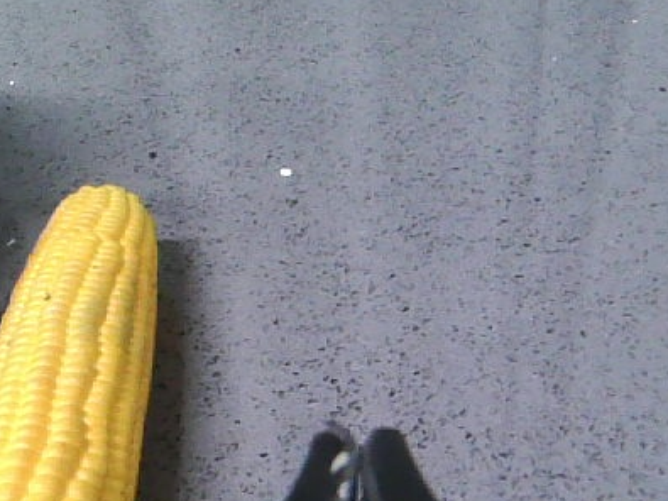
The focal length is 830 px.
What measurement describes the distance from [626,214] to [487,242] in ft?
0.200

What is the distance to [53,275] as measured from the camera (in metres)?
0.265

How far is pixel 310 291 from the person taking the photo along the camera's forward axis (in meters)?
0.319

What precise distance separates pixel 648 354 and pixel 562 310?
0.034 meters

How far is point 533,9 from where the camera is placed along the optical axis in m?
0.493

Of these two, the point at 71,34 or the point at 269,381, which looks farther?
the point at 71,34

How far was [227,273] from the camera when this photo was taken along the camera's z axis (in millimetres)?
330

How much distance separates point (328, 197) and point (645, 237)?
0.437 feet

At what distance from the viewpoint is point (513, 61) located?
17.56 inches

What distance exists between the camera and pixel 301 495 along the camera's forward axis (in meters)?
0.094

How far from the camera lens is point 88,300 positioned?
0.838 ft

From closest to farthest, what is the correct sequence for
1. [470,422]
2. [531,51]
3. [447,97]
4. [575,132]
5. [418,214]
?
[470,422], [418,214], [575,132], [447,97], [531,51]

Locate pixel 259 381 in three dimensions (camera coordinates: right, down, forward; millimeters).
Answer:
(-26, 45, 286)

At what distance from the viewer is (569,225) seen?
339 millimetres

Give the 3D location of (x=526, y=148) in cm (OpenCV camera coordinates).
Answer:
(9.0, -4.8, 38.3)

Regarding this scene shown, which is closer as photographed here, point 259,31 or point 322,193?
point 322,193

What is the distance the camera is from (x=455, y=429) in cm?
26.5

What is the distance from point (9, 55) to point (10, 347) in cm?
30.1

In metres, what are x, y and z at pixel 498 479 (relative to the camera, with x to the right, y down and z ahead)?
(0.050, 0.070, 0.249)

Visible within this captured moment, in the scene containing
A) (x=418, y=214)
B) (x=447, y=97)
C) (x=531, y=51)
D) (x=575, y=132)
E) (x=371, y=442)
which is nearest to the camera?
(x=371, y=442)

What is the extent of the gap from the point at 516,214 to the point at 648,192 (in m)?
0.058

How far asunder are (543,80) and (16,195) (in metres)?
0.265

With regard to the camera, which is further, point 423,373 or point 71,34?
point 71,34
